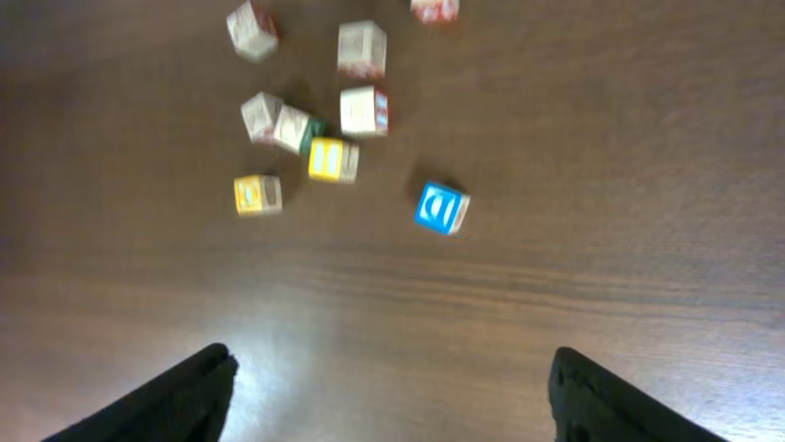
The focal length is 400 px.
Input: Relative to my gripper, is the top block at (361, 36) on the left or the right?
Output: left
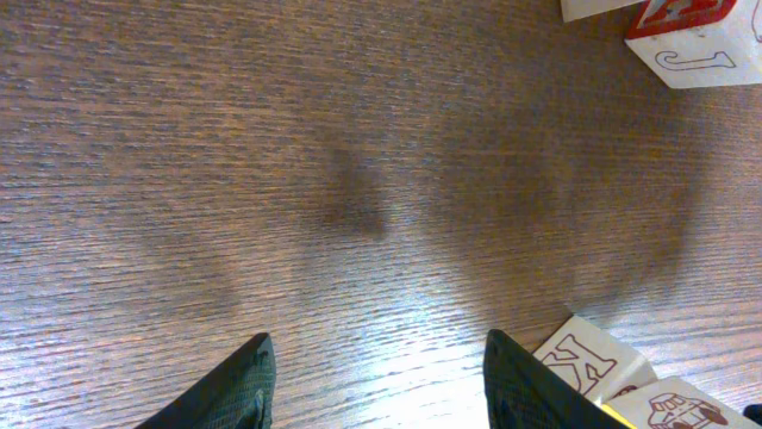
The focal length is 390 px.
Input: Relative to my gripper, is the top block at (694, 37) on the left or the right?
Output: right
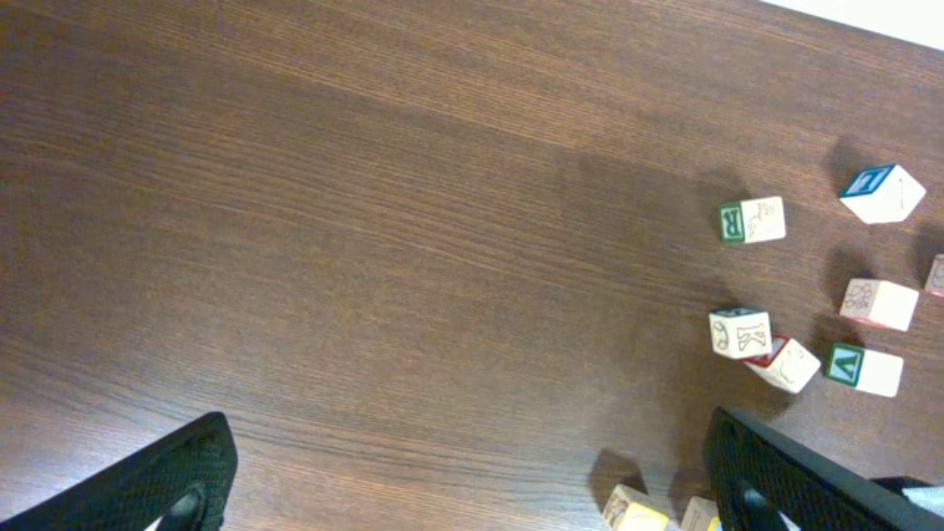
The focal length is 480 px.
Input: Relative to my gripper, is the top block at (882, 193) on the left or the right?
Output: right
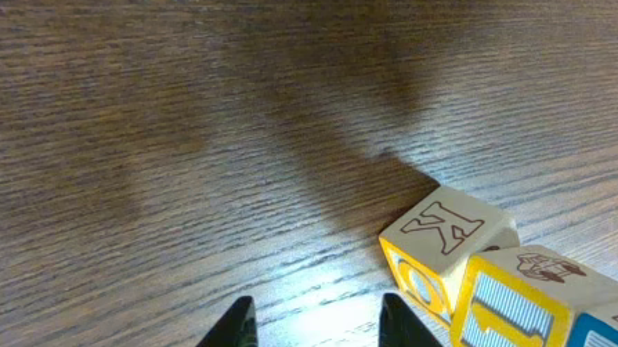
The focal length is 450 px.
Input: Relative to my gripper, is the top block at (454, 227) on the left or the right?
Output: right
